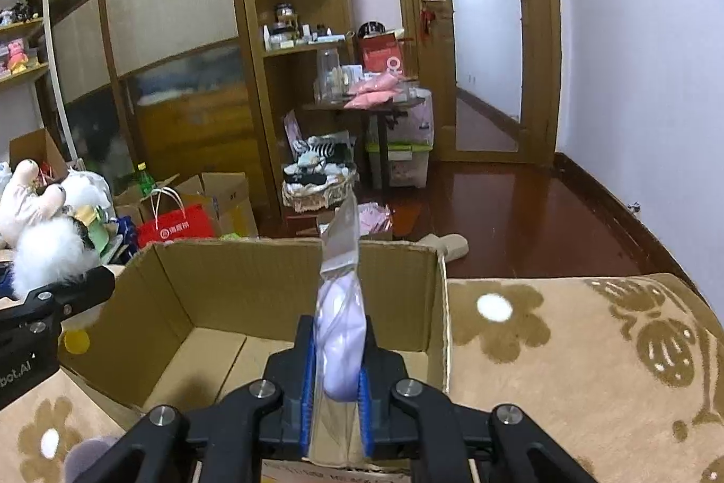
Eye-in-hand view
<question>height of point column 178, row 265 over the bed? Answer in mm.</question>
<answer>~83 millimetres</answer>
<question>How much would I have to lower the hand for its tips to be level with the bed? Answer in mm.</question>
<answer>~130 millimetres</answer>
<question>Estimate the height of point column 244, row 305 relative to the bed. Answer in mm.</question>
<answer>~43 millimetres</answer>
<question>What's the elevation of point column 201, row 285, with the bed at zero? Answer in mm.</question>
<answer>~62 millimetres</answer>
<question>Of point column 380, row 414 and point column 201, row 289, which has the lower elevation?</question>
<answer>Point column 201, row 289</answer>
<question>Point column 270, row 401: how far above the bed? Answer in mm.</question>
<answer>~164 millimetres</answer>
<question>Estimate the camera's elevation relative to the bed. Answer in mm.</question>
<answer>~233 millimetres</answer>
